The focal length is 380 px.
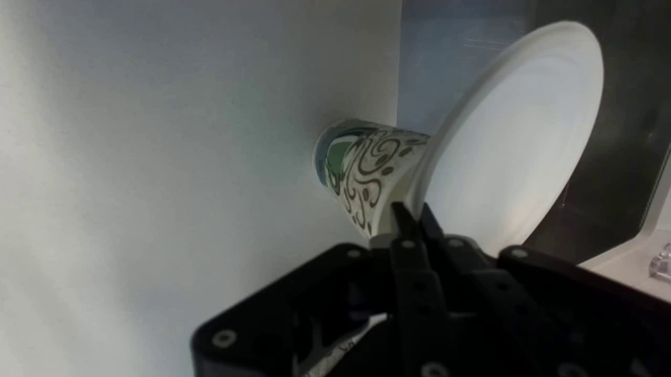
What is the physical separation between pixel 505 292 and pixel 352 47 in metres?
0.222

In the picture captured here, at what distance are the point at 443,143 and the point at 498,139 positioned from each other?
0.144ft

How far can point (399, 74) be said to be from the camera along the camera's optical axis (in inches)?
11.86

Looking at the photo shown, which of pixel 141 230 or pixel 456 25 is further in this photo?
pixel 456 25

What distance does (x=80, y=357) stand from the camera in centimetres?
27.4

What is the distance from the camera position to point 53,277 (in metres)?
0.244

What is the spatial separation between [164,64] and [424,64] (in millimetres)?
192

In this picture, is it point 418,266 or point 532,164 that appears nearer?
point 418,266

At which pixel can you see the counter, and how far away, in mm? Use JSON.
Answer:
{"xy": [183, 157], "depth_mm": 252}

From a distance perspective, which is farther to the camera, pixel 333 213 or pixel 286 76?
pixel 333 213

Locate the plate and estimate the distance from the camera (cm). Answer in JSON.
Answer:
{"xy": [516, 136], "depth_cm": 17.7}

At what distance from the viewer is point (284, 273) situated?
33.0 centimetres

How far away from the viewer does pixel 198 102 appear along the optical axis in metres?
0.242

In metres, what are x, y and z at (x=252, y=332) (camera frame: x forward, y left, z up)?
(0.087, 0.019, -0.032)

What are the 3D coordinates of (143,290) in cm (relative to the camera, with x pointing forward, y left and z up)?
(27.6, 13.9, -7.2)

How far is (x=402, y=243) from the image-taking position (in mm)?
128

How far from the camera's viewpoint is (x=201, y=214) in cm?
27.4

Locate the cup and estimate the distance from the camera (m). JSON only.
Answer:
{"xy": [367, 162], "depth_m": 0.212}

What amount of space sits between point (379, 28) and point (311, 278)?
0.225 metres

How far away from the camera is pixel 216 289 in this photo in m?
0.305
